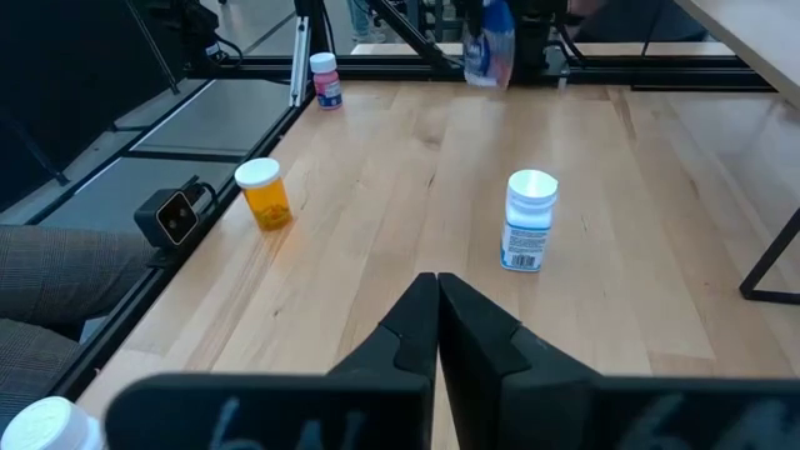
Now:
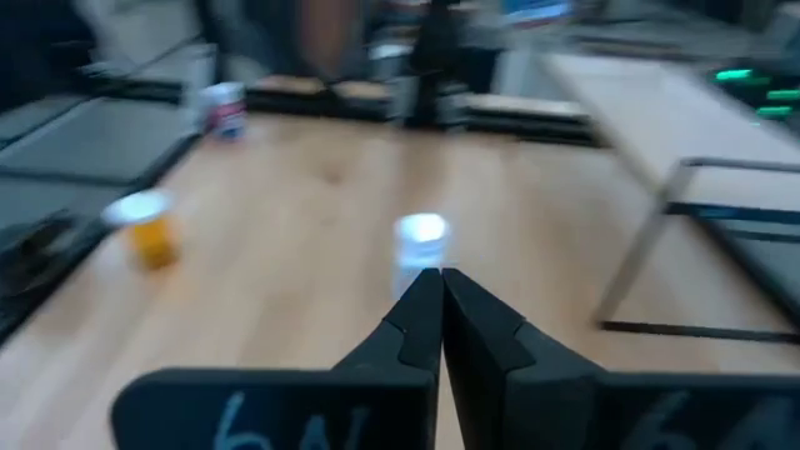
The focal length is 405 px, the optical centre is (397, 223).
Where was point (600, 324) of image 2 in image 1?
[748, 293]
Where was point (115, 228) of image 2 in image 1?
[236, 193]
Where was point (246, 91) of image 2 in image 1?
[339, 60]
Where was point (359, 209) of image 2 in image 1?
[459, 170]
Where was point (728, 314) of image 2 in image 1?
out of view
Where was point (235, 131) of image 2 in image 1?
[334, 100]
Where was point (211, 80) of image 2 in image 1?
[308, 52]
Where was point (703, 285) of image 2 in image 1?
out of view
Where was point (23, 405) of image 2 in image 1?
[177, 342]
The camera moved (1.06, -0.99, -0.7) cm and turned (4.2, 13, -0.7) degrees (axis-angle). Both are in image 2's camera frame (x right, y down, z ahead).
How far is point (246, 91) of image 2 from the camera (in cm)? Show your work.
Match in image 1: (339, 60)
Lens distortion: small
Without the rotation = (339, 60) rotated by (-4.2, -13, 0.7) degrees = (245, 84)
Disparity in y = 84 - 91 = -7 px, too small to triangulate
Depth ≈ 76.0 cm
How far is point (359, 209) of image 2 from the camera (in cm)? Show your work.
Match in image 1: (459, 170)
Lens distortion: small
Without the rotation = (459, 170) rotated by (-4.2, -13, 0.7) degrees = (367, 201)
Disparity in x = 367 - 359 = 8 px, too small to triangulate
Depth ≈ 51.6 cm
